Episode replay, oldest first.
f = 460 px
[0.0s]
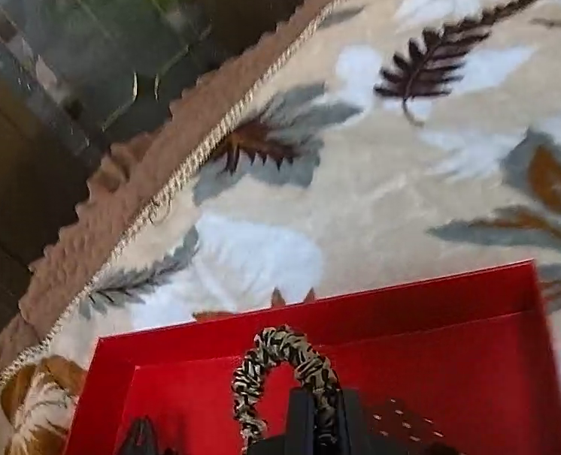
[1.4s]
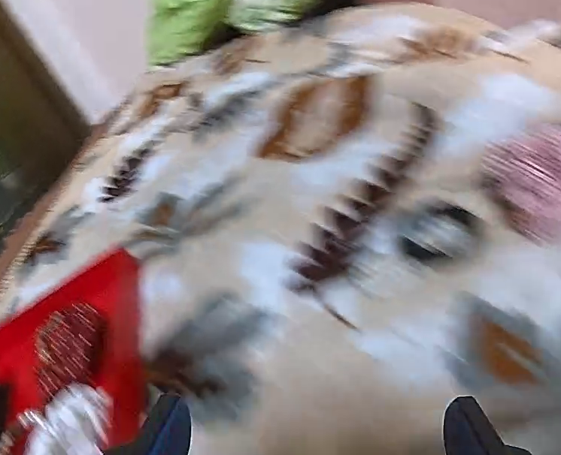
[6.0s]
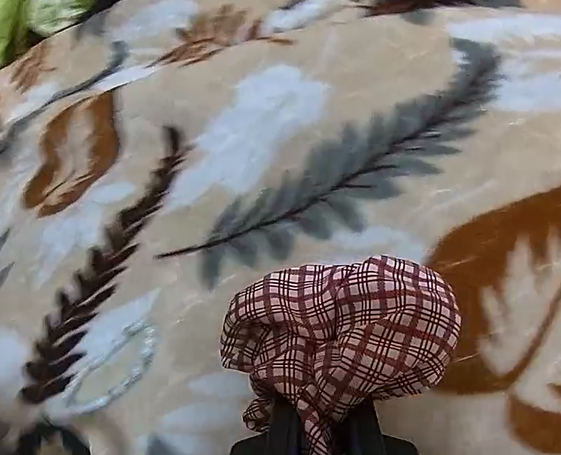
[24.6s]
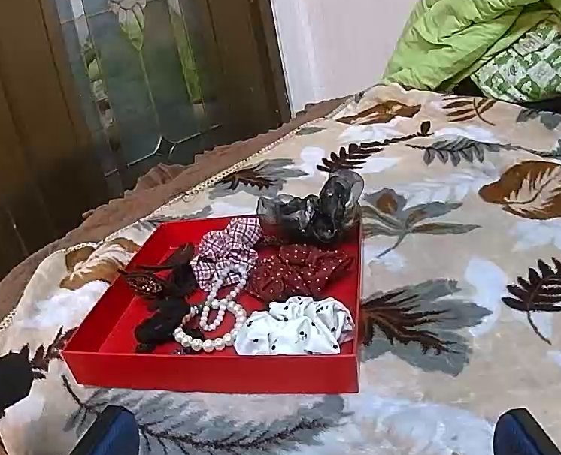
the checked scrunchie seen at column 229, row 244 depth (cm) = 45
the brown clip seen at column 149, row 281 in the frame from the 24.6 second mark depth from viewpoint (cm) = 42
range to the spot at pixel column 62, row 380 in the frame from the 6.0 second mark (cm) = 25
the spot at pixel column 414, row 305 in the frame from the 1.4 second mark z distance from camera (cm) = 26
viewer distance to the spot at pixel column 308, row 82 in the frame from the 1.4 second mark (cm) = 48
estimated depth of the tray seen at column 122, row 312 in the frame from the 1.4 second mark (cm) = 34
